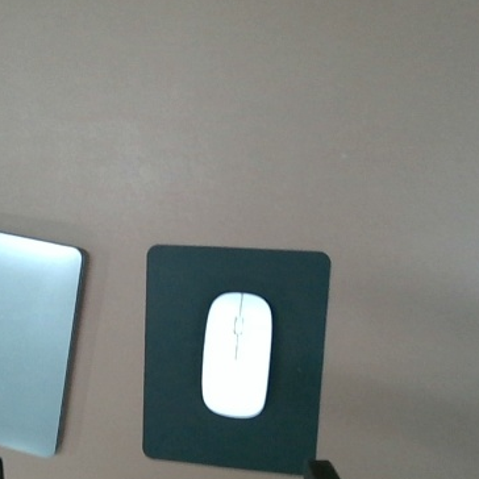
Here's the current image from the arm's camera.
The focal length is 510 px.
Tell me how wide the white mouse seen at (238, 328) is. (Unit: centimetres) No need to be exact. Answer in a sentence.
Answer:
The real-world width of the white mouse seen at (238, 328) is close to 6 cm.
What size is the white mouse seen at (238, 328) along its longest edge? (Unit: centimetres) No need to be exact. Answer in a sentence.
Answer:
The estimated length of the white mouse seen at (238, 328) is 11 cm.
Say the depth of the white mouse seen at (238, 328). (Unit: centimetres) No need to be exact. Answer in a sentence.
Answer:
The distance between the camera and the white mouse seen at (238, 328) comes out to 44 cm.
